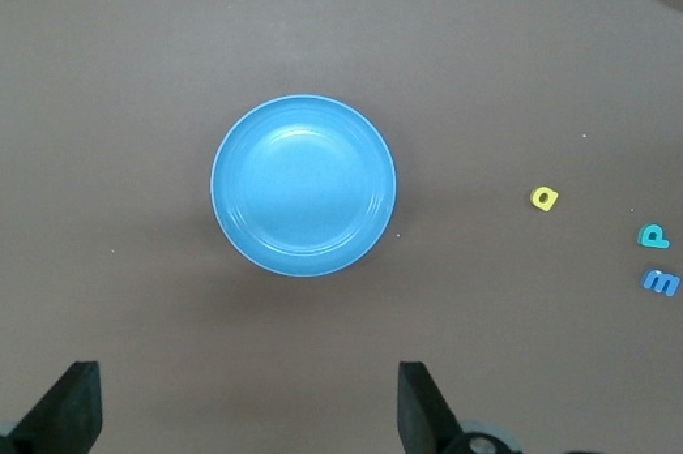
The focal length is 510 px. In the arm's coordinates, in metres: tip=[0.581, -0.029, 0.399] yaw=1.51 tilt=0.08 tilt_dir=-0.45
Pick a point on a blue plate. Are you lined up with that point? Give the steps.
Blue plate: at (303, 187)
Where the gripper would land: (284, 178)
Offset right in the picture ≈ 0.022 m
Offset up in the picture ≈ -0.011 m
Picture right, in the arm's axes = (cos(yaw), sin(yaw)) = (cos(1.51), sin(1.51)) = (0.061, 0.998)
Picture up, in the arm's axes = (-sin(yaw), cos(yaw)) = (-0.998, 0.061)
Move = offset right · picture right + offset up · picture up = 0.022 · (0.061, 0.998) + (-0.011) · (-0.998, 0.061) = (0.012, 0.021) m
Target = tip + move = (0.581, -0.029) + (0.012, 0.021) = (0.593, -0.008) m
Length of the move = √(0.012² + 0.021²) = 0.024 m
Lined up (within 0.02 m)? 0.024 ≥ 0.02, so no
